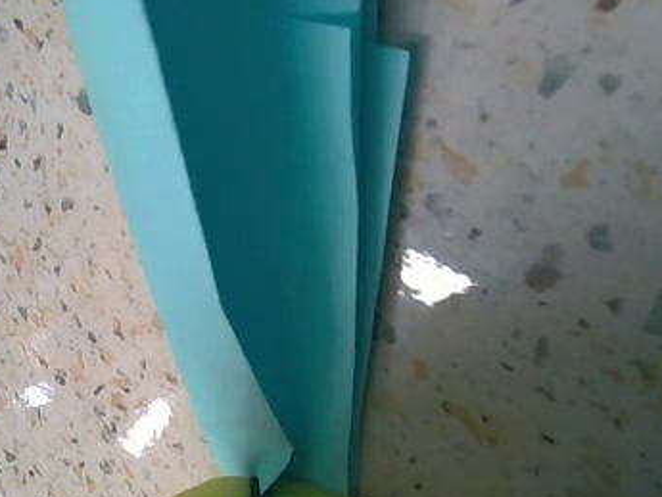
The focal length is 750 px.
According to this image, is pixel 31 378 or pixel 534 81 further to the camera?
pixel 31 378

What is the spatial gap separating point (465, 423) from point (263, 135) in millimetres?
34

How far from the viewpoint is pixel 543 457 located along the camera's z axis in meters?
0.072

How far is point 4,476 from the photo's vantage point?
13.9cm

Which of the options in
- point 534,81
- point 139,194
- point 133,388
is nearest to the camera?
point 534,81

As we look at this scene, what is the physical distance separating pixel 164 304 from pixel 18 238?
0.126 feet

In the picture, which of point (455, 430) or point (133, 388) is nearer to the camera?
point (455, 430)

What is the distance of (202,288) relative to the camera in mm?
82

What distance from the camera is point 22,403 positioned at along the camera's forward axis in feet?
0.419

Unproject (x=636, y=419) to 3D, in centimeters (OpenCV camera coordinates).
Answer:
(2.5, 1.4, 6.6)

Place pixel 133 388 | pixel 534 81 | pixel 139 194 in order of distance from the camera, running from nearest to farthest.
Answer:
pixel 534 81 → pixel 139 194 → pixel 133 388

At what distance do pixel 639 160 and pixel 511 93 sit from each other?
0.038 ft

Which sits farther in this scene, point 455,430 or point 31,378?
point 31,378

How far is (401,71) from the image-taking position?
6.8 centimetres

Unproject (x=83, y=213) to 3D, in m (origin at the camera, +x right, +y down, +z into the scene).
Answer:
(-0.035, -0.005, 0.103)

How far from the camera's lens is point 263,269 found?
7.8 cm

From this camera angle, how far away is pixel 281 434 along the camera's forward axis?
0.275 ft

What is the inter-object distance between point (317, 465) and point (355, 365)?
0.014 meters

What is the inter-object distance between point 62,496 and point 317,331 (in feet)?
0.244

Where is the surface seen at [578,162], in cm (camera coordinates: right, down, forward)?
(2.0, -0.7, 6.3)

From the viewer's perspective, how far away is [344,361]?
0.260 ft

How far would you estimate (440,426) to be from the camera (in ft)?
0.254
